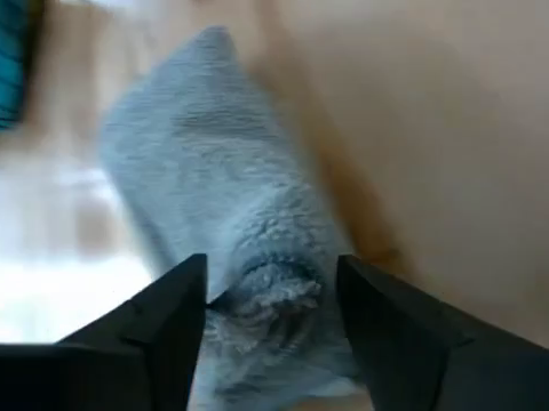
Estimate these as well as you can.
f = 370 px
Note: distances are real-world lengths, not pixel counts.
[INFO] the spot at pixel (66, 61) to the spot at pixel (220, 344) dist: 32.8 centimetres.
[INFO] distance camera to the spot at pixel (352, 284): 9.5 centimetres.
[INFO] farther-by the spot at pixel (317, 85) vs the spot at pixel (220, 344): 5.0 centimetres.
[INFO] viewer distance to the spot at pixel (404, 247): 12.8 centimetres.
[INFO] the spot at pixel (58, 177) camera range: 28.5 centimetres.
